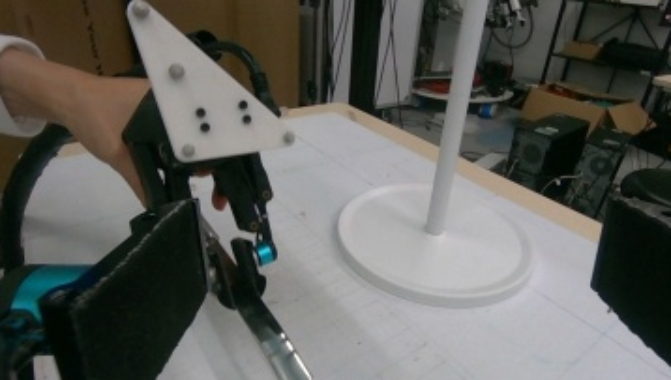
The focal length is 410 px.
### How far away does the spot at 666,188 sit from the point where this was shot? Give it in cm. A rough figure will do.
101

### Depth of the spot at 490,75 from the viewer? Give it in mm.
3437

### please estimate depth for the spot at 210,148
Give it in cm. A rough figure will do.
20

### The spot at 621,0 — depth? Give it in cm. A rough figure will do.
274

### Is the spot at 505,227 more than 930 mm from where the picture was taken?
no

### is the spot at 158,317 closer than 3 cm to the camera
no

